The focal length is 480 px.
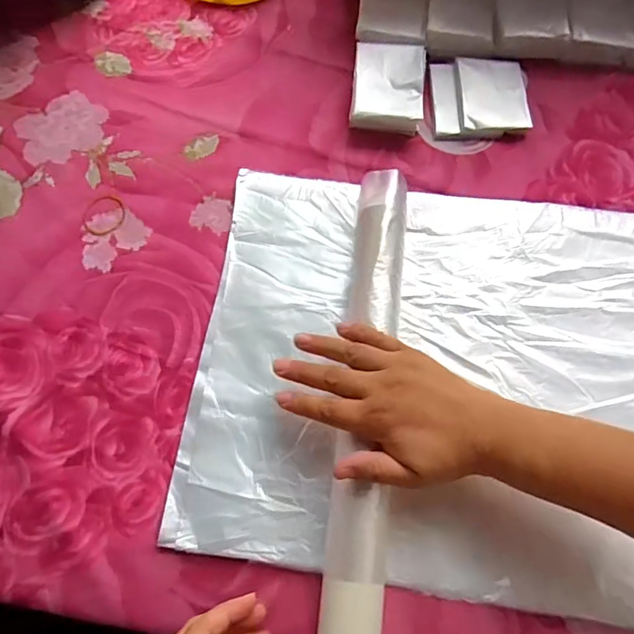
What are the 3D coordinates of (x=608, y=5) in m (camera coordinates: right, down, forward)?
(0.281, -0.301, 0.464)

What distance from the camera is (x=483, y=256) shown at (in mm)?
403

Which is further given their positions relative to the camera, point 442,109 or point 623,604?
point 442,109

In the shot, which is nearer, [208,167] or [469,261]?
[469,261]

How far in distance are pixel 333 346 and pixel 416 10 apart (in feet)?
1.161

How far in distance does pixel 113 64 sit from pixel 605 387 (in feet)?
1.750

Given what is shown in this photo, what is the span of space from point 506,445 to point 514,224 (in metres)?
0.205

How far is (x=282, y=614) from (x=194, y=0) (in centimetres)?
57.3

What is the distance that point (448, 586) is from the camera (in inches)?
12.80

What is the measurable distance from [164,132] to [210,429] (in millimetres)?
284

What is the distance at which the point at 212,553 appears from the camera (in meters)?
0.333

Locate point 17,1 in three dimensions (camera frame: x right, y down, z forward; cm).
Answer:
(-31.2, -33.0, 50.1)

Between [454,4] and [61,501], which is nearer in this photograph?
[61,501]

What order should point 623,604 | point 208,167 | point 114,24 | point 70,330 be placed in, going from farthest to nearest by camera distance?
1. point 114,24
2. point 208,167
3. point 70,330
4. point 623,604

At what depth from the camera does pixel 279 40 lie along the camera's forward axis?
49.1 cm

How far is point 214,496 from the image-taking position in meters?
0.345

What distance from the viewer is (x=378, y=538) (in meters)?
0.314

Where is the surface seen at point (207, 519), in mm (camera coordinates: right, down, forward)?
(-77, 143, 340)

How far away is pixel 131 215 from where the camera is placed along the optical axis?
1.400 feet

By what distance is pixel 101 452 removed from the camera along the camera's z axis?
1.189ft

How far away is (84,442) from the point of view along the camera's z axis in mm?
365

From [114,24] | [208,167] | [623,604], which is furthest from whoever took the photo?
[114,24]

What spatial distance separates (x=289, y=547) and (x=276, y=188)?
291 millimetres
